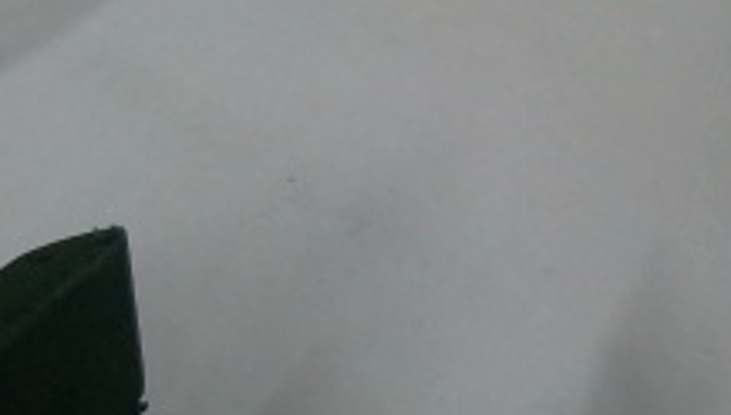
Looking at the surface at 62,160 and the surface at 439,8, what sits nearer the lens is the surface at 62,160.
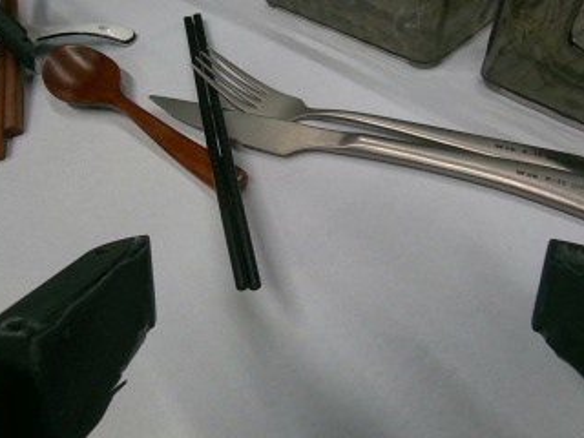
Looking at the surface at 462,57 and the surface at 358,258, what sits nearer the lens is the surface at 358,258.
